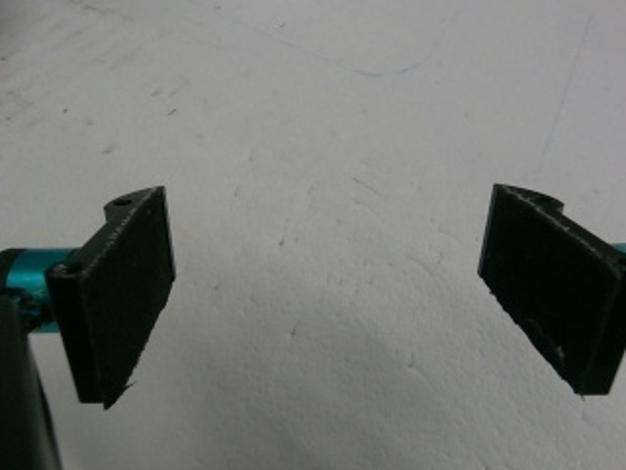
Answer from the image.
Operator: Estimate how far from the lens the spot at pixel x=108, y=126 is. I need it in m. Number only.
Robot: 0.171
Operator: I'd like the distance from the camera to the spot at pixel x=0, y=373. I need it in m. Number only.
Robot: 0.051
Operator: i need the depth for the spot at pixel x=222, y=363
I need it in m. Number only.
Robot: 0.124
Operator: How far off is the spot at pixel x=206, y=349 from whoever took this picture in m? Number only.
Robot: 0.125
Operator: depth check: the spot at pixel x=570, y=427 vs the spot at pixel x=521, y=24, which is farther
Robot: spot at pixel x=521, y=24
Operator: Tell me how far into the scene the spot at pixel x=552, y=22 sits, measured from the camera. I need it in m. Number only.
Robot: 0.264
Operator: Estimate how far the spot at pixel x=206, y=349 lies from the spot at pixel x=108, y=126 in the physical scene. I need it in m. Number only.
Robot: 0.106
